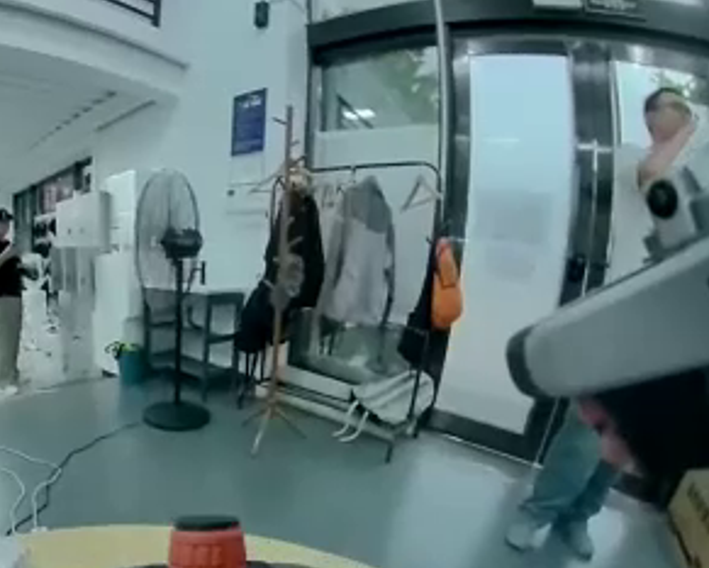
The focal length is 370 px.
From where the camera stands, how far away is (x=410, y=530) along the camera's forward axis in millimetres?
1292

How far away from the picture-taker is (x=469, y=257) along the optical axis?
230.6 cm

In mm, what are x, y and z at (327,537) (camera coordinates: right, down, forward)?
(-36, 901, 1147)

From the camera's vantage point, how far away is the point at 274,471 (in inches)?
59.28

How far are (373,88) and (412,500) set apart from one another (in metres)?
2.47

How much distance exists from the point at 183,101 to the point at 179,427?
2.59 metres

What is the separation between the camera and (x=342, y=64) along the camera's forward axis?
266.9 cm

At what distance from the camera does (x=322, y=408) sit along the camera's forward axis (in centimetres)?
226.8

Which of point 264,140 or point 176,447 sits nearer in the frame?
point 176,447

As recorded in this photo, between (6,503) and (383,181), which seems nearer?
(6,503)

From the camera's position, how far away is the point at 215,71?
8.727ft

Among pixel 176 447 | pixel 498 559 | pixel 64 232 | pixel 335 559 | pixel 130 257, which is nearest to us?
pixel 335 559

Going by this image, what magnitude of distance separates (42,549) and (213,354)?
2.63 metres

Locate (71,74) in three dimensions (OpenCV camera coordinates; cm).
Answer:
(-180.4, -168.3, 208.9)

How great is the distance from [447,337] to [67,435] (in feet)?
7.45

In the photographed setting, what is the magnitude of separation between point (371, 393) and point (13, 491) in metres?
1.92

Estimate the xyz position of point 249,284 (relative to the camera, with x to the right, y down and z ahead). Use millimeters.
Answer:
(-713, -18, 2540)

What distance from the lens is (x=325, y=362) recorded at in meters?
2.67

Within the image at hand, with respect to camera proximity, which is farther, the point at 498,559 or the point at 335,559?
the point at 498,559

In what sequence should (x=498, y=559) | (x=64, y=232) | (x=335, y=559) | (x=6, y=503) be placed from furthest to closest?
(x=64, y=232)
(x=498, y=559)
(x=6, y=503)
(x=335, y=559)

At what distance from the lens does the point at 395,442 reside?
2089 mm

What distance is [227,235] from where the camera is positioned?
2.62 meters

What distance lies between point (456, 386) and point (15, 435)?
2591 mm
